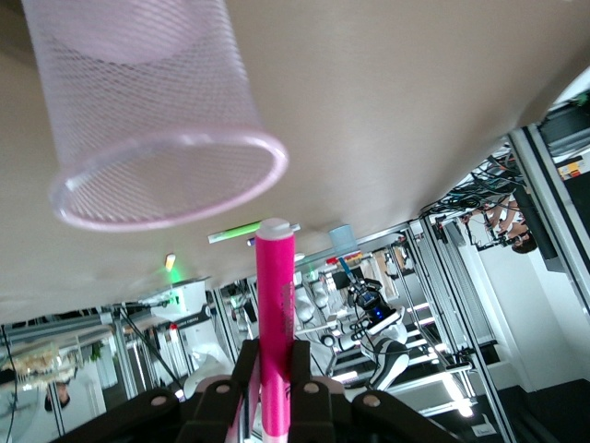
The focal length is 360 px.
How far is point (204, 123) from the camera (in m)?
0.12
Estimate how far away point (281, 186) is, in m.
0.54
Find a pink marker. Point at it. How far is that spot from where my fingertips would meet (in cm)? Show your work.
Where the fingertips would meet: at (275, 360), depth ~ 16.4 cm
Pink marker: at (275, 239), depth ~ 13.4 cm
Forward = object depth - fingertip depth = 13.4 - 16.4 = -3.0 cm
Right of the fingertips ~ 0.2 cm
Down from the fingertips ~ -5.7 cm
Straight-line distance = sqrt(forward**2 + right**2 + down**2) = sqrt((-3.0)**2 + 0.2**2 + (-5.7)**2) = 6.4 cm
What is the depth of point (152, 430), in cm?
10.3
